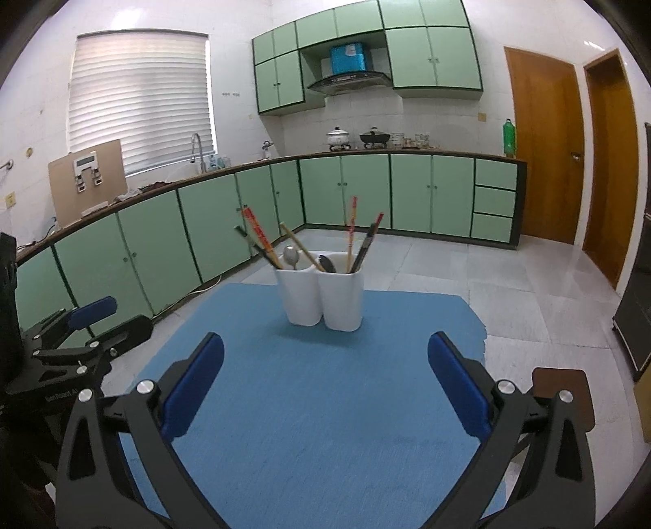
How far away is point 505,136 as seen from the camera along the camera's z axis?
1.44 m

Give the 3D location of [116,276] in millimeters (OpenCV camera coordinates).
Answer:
(-1157, 58, 1012)

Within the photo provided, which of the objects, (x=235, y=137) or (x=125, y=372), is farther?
(x=235, y=137)

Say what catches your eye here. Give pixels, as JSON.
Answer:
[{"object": "chopsticks", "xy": [352, 234]}]

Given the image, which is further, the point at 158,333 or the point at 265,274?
the point at 265,274

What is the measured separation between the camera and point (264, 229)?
2.03 m

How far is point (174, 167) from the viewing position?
1680 millimetres

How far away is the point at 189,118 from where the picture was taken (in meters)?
1.68

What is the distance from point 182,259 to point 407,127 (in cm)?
230.5

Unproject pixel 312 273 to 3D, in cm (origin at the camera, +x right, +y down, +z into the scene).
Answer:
(-2.3, 1.3, 38.8)

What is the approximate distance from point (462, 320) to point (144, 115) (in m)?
2.30

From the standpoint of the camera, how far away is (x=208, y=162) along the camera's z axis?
1.94 metres

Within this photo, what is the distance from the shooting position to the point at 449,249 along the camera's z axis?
183.5cm

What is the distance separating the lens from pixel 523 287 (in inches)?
48.48

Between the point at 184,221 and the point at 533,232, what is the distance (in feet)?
10.15

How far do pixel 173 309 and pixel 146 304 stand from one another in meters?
0.22

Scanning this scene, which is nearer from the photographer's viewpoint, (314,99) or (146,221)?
(146,221)

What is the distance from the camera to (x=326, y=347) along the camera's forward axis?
15.53 inches
